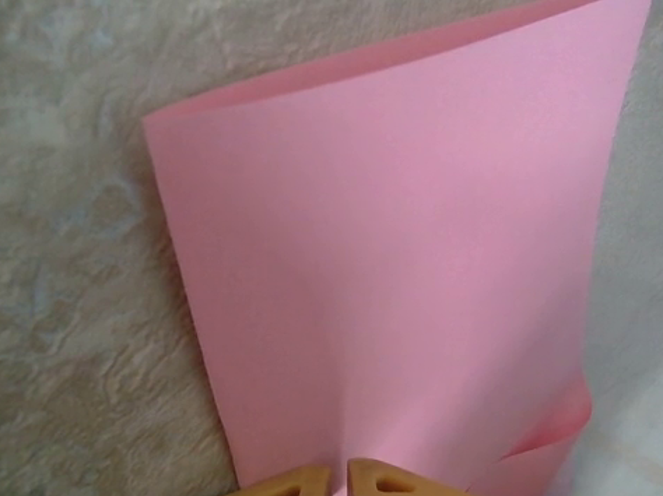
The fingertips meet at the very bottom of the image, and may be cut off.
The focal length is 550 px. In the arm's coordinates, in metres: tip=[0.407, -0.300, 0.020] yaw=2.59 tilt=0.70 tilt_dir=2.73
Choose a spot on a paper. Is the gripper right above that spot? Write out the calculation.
Paper: pixel (382, 204)
Going straight down, the gripper lands at: (332, 482)
Offset right in the image ≈ 0.007 m
Offset up in the image ≈ 0.048 m
Image right, in the arm's axes = (cos(yaw), sin(yaw)) = (cos(2.59), sin(2.59)) = (-0.852, 0.524)
Image up, in the arm's axes = (-sin(yaw), cos(yaw)) = (-0.524, -0.852)
Move = offset right * image right + offset up * image up = 0.007 * (-0.852, 0.524) + 0.048 * (-0.524, -0.852) = (-0.031, -0.037) m
Goal = tip + move = (0.407, -0.300) + (-0.031, -0.037) = (0.376, -0.337) m
Distance to move = sqrt((-0.031)^2 + (-0.037)^2) = 0.048 m
Lined up (within 0.02 m)? 0.048 >= 0.02, so no
